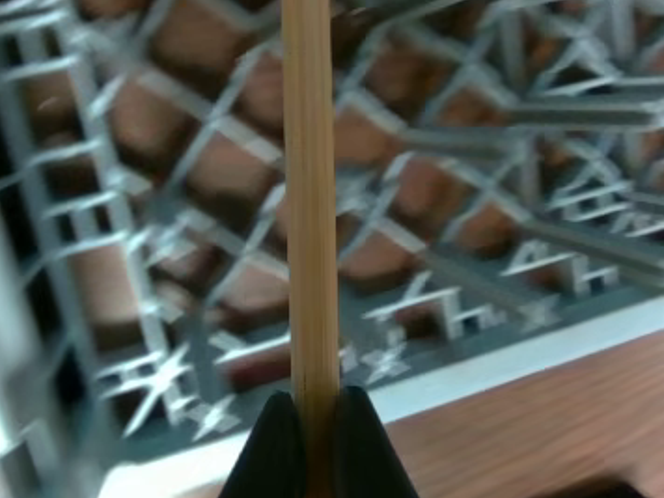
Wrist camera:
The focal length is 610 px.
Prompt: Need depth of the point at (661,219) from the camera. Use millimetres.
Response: about 278 millimetres

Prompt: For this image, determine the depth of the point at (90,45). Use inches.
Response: about 8.5 inches

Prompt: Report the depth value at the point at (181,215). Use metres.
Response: about 0.236 metres

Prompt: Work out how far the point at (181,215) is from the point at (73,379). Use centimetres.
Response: about 8.0 centimetres

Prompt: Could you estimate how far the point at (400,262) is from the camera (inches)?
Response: about 10.8 inches

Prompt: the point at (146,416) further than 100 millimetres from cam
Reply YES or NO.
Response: YES

